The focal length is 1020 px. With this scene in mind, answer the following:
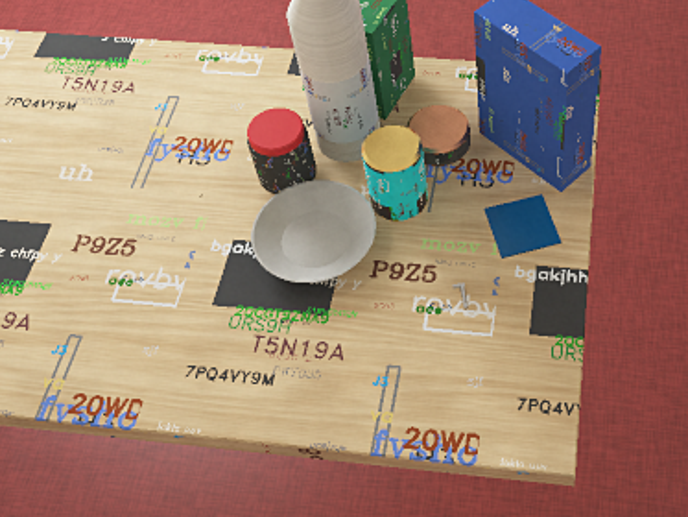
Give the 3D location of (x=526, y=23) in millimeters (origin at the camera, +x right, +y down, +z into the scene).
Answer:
(213, -276, 1162)

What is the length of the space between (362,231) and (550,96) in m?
0.293

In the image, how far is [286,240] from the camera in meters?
1.308

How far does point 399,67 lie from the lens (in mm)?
1380

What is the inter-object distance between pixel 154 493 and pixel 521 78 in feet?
4.007

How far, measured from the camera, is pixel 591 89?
3.855 ft

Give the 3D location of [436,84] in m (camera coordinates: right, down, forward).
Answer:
(0.130, -0.248, 1.428)

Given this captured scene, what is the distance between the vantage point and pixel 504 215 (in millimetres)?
1285

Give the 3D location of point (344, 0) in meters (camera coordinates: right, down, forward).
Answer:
(-0.001, -0.299, 1.172)

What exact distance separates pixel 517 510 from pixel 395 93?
0.909m

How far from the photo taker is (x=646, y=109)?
7.899 feet

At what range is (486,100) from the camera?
1297 mm

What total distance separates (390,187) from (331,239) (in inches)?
4.35

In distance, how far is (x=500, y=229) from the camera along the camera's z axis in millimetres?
1273

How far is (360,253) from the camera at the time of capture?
4.135 ft

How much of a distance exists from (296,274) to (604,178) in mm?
1254

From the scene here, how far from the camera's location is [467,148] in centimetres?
134.5
